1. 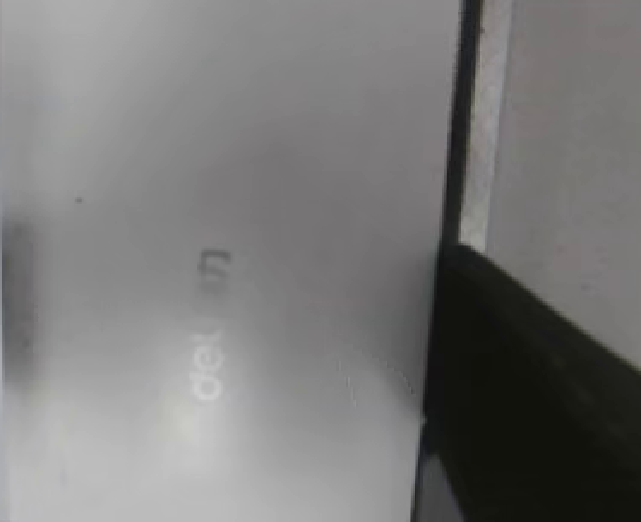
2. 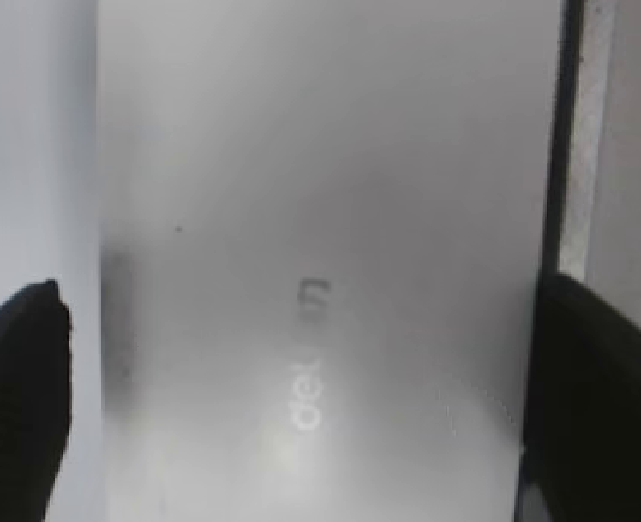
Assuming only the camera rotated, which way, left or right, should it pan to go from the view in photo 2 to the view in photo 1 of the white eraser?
right

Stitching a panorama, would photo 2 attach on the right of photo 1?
no

